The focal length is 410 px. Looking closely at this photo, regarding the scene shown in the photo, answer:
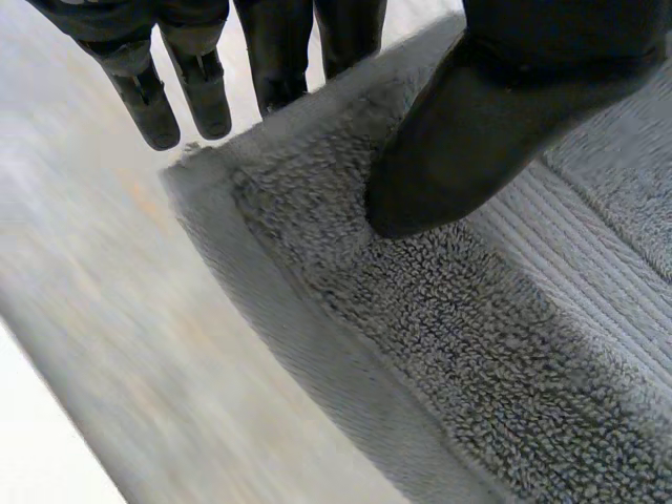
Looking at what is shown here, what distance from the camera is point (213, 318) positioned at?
20.64 inches

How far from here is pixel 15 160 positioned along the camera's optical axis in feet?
1.769

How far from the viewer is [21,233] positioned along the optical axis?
0.525 metres

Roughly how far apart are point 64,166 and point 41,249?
0.114m

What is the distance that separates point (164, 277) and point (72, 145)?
0.221 m

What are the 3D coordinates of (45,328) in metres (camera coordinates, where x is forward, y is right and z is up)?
(0.508, -0.362, -0.090)

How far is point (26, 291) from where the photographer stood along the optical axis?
51.4cm

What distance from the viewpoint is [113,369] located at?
1.659 feet

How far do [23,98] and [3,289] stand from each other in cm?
25.9

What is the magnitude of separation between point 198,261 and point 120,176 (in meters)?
0.158

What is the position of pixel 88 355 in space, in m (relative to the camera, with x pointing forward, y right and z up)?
(0.506, -0.307, -0.124)

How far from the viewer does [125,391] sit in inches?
19.78

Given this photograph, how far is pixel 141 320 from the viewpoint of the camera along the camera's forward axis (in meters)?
0.518

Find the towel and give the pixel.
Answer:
(473, 348)

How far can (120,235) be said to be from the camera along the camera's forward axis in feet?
1.750
